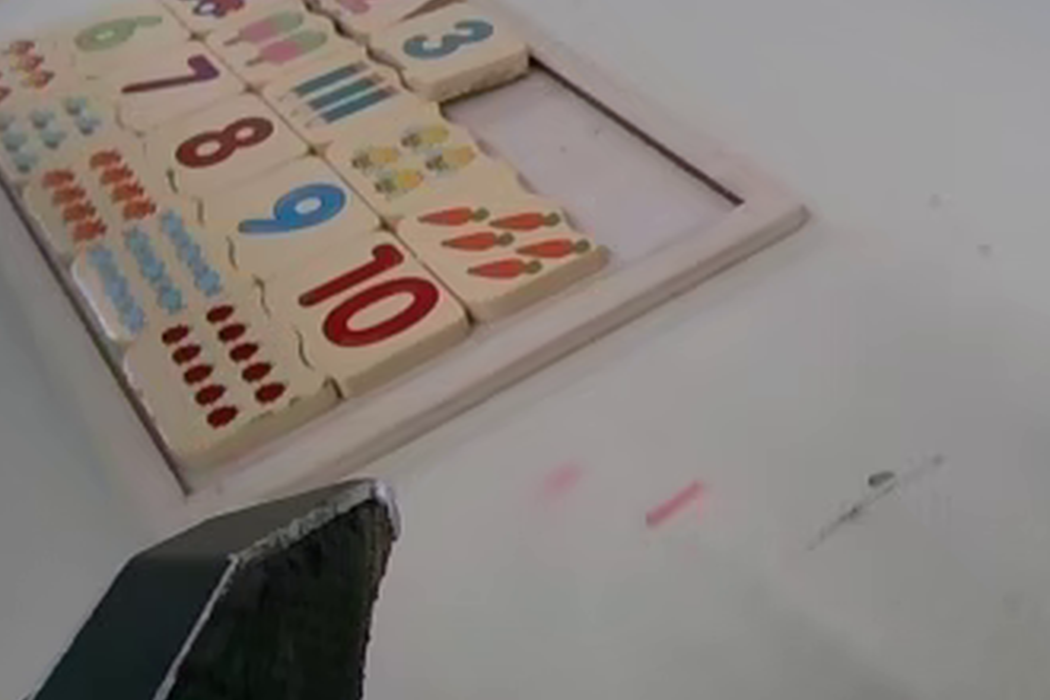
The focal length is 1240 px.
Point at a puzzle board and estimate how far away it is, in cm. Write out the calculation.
Location: (319, 192)
Endpoints: (43, 329), (559, 45)
Size in the image = √((559 - 43)² + (329 - 45)²) = 589 px
Physical size ≈ 12.6 cm
Distance = focal length × physical size / size in the image = 1240 × 12.6 / 589 = 26.5 cm
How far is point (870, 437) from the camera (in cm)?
19.2
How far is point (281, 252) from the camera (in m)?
0.236
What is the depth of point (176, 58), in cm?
29.6
